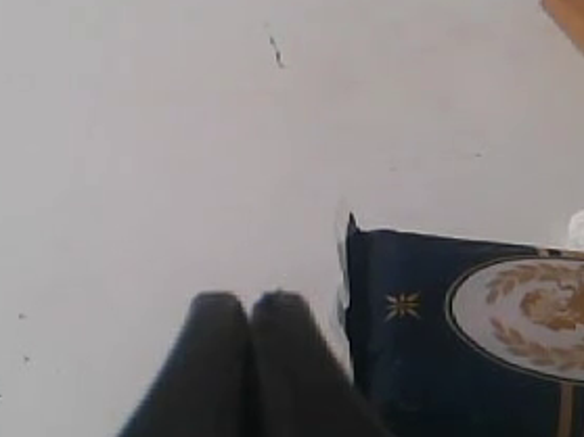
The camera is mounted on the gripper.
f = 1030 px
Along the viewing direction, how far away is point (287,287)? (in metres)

~0.370 m.

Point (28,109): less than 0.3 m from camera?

No.

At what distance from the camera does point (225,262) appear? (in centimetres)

~38.1 cm.

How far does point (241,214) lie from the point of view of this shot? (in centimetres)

~40.1 cm.

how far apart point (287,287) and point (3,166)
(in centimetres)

~13.8 cm.

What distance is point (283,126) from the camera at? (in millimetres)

~446 mm.

